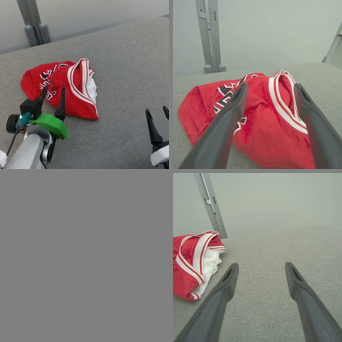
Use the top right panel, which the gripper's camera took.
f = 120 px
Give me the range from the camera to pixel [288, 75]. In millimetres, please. around 234 mm
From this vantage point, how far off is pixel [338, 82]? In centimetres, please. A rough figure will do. around 40 cm
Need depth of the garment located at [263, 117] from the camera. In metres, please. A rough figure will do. around 0.16 m
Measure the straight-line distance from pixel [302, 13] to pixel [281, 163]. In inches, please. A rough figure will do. around 31 in
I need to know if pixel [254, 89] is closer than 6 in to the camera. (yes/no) no
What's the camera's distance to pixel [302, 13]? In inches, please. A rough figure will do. around 27 in
